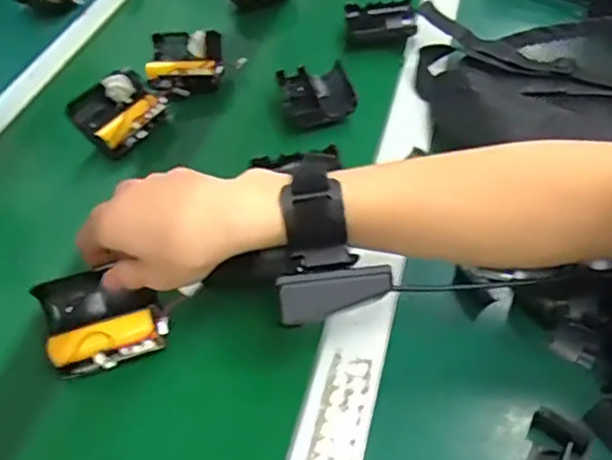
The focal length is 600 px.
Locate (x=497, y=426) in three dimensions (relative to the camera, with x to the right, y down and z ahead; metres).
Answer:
(0.115, 0.118, 0.364)

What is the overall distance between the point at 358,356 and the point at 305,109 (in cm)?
26.0

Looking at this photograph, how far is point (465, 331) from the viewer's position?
411 mm

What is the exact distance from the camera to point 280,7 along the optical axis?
78.0cm

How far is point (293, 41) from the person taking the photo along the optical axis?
804 mm

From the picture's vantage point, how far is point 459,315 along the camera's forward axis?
418 millimetres

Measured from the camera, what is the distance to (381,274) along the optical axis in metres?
0.36

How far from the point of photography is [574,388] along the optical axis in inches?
14.81

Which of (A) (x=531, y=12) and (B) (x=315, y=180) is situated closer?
(B) (x=315, y=180)

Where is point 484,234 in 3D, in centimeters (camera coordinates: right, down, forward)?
(10.0, 0.3, 33.7)

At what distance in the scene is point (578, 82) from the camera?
22.29 inches

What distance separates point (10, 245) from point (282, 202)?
467mm

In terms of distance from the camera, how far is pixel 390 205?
335mm

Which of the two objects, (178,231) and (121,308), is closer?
(178,231)

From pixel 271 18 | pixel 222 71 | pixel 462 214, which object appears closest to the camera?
pixel 462 214

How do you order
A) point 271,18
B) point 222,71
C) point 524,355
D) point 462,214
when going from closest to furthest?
point 462,214 < point 524,355 < point 222,71 < point 271,18

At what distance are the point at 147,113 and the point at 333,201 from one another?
12.86 inches

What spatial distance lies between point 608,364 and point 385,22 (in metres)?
0.43

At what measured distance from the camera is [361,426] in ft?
1.22

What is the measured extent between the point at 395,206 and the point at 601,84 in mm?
340

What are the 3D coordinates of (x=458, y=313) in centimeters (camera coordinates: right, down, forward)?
(10.5, 5.8, 41.9)

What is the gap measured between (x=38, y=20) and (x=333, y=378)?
0.68 m

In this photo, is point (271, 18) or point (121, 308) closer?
point (121, 308)
